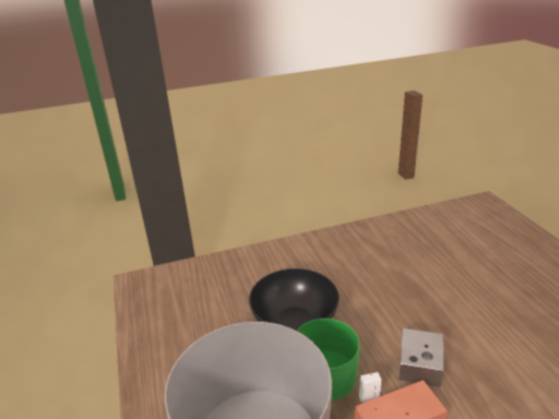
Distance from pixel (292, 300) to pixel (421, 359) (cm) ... 30.6
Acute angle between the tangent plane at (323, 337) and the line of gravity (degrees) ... 2
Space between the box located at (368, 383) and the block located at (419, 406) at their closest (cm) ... 1.1
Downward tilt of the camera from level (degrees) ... 31
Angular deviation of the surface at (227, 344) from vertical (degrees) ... 2
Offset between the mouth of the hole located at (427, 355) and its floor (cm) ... 1.3
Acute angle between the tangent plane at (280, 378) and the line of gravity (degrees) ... 12
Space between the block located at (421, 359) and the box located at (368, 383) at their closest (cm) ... 5.2
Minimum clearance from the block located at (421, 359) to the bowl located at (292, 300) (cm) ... 12.8
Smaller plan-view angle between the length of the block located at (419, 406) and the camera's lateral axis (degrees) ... 21
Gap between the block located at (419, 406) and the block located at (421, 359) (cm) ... 1.5
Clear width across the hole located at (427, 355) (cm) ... 2.1
